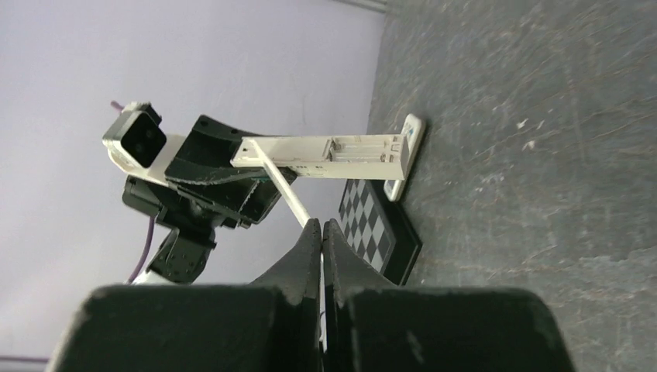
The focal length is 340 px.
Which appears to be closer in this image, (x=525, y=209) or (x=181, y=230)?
(x=525, y=209)

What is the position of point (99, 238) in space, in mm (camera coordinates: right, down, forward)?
(-530, 119, 774)

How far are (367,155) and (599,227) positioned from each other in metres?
0.16

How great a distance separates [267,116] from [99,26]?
0.42 meters

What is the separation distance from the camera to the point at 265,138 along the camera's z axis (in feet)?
0.98

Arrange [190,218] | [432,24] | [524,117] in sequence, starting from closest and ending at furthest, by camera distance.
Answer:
[524,117], [190,218], [432,24]

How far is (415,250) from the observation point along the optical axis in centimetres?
45.1

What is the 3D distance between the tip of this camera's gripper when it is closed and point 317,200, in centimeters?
71.1

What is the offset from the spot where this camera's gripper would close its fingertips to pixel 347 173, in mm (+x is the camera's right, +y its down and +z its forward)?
(18, -27, 112)

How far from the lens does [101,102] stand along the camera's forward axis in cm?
75.5

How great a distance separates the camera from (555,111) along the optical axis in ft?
0.87

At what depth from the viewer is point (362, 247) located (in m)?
0.57

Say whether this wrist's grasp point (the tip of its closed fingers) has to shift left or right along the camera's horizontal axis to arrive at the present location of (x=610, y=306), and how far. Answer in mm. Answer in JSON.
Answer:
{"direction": "right", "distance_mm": 177}

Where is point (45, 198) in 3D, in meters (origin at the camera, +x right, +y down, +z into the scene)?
(-0.635, 0.026, 0.748)

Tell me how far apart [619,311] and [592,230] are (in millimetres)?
51

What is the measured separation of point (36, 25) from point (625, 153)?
101.9 centimetres

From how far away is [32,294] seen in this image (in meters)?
0.76

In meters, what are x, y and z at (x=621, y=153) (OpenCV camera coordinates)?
(0.188, -0.021, 0.211)

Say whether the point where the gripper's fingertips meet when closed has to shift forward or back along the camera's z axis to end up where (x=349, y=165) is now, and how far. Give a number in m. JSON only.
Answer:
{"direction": "forward", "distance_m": 0.104}

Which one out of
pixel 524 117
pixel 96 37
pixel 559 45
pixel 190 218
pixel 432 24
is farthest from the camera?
pixel 96 37

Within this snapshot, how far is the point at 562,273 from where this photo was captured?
9.43 inches

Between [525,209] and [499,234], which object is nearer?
[525,209]

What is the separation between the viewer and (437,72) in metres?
0.48

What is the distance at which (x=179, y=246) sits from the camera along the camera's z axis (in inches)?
15.89

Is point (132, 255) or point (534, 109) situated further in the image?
point (132, 255)

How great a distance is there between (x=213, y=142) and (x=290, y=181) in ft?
0.33

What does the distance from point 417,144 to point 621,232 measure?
292 millimetres
